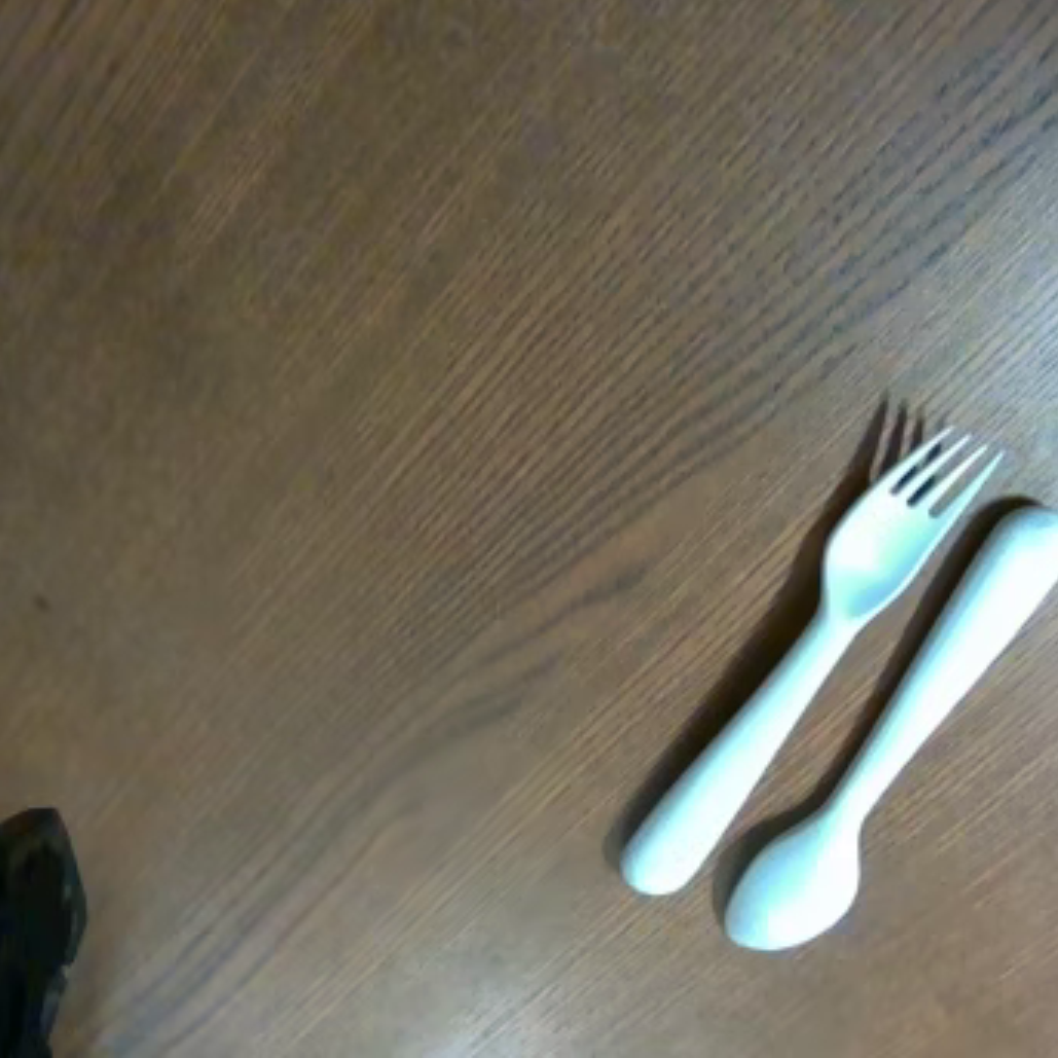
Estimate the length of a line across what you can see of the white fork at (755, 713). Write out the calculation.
Real size ~ 15.6 cm
Edge pixels: (629, 884), (960, 438)
Size in pixels = sqrt((960 - 629)**2 + (884 - 438)**2) = 555 px
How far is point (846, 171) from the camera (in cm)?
22.9
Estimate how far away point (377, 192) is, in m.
0.230
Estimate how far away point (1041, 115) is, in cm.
22.5
